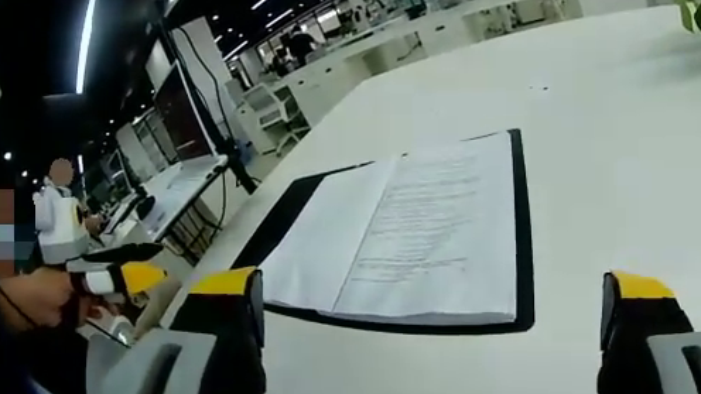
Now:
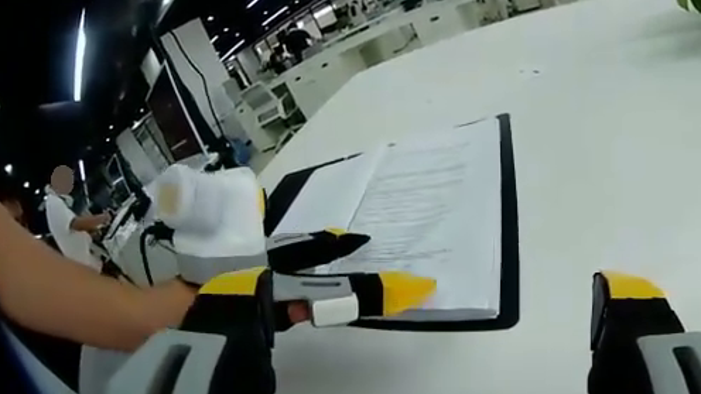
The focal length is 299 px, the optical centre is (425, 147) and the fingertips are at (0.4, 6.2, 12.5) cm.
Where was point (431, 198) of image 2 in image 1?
[447, 208]
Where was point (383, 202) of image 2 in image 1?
[399, 211]
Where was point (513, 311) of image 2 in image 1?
[529, 315]
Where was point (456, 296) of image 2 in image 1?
[475, 302]
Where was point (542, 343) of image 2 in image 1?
[557, 346]
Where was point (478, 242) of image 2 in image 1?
[494, 251]
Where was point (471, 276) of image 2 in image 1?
[489, 283]
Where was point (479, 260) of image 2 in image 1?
[496, 268]
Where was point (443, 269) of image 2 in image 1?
[461, 276]
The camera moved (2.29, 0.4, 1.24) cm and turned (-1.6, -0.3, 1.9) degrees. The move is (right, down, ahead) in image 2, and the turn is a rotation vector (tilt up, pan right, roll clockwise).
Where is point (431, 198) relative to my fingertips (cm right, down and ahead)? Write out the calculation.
Same point in image 1: (447, 208)
Lens distortion: small
Without the rotation = (447, 208) rotated by (1.6, 0.3, -1.9) degrees = (450, 199)
Shift in x = 450 - 431 = 19 px
Pixels from centre = 450 - 425 = 25 px
Depth = (focal length · move right - pixels from centre · move ahead) / shift = (299 · 2.29 - 25 · 1.24) / 19 = (684.71 - 31) / 19 = 653.71 / 19 = 34.4 cm
Right of the camera = (x - centre x) · depth / focal length = (431 - 425) · 34.4 / 299 = 0.7 cm
Down from the camera = (y - centre y) · depth / focal length = (198 - 147) · 34.4 / 299 = 5.9 cm
From the fingertips = (right, down, depth) - fingertips = (0.7, 5.9, 34.4) - (0.4, 6.2, 12.5) = (0.3, -0.3, 21.9) cm
Would the fingertips close on that exact spot? no
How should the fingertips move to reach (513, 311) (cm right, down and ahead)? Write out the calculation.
Same point in image 1: (529, 315)
Lens distortion: too large to triangulate
Estimated depth ≈ 19.7 cm
Right of the camera ≈ 6.7 cm
Down from the camera ≈ 12.6 cm
From the fingertips = (right, down, depth) - fingertips = (6.7, 12.6, 19.7) - (0.4, 6.2, 12.5) = (6.3, 6.4, 7.2) cm
Would the fingertips close on that exact spot? no
